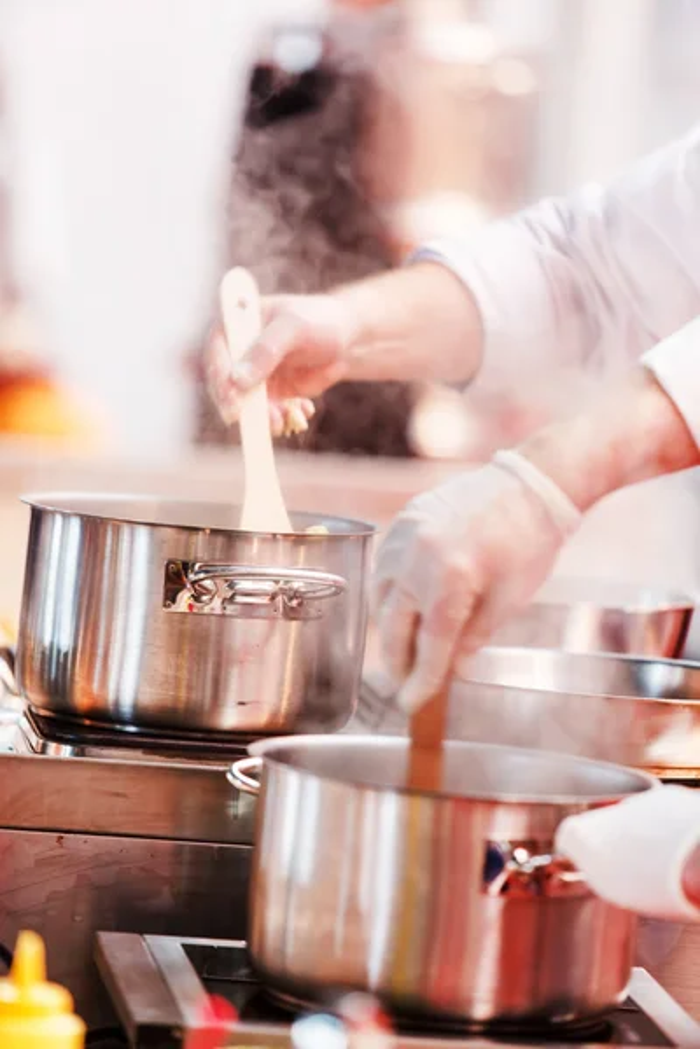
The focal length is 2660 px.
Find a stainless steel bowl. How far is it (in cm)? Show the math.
Location: (602, 619)
Edges: (496, 635), (692, 618)
Size in pixels = √((692 − 496)² + (635 − 618)²) = 197 px
Real size ≈ 18.2 cm
Depth = focal length × real size / size in pixels = 2660 × 18.2 / 197 = 245.7 cm
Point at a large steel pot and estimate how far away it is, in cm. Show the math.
Location: (433, 880)
Edges: (258, 838), (632, 932)
Size in pixels = √((632 − 258)² + (932 − 838)²) = 386 px
Real size ≈ 24.8 cm
Depth = focal length × real size / size in pixels = 2660 × 24.8 / 386 = 170.9 cm
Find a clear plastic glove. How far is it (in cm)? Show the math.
Location: (464, 567)
Edges: (391, 672), (534, 469)
Size in pixels = √((534 − 391)² + (672 − 469)²) = 248 px
Real size ≈ 17.7 cm
Depth = focal length × real size / size in pixels = 2660 × 17.7 / 248 = 189.8 cm
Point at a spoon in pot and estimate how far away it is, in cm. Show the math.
Location: (252, 411)
Edges: (238, 268), (266, 530)
Size in pixels = √((266 − 238)² + (530 − 268)²) = 263 px
Real size ≈ 22.0 cm
Depth = focal length × real size / size in pixels = 2660 × 22.0 / 263 = 222.5 cm
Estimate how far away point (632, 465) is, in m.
2.080
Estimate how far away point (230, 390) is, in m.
2.249
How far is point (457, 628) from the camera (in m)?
1.861
